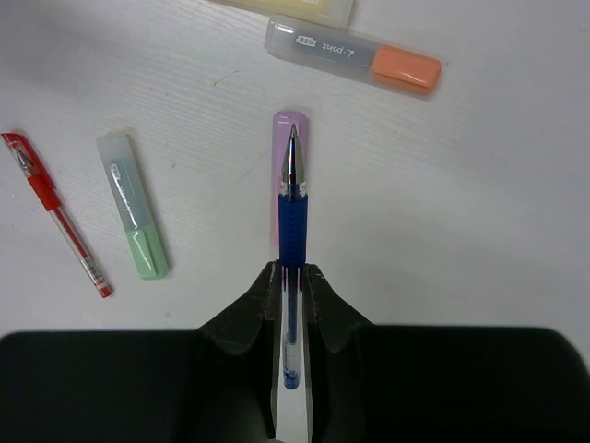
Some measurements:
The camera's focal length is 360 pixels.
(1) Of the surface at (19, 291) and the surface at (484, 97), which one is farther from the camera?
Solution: The surface at (19, 291)
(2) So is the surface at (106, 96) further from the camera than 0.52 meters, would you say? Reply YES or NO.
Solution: NO
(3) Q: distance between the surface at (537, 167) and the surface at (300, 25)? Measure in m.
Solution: 0.196 meters
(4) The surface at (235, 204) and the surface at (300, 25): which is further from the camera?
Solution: The surface at (235, 204)
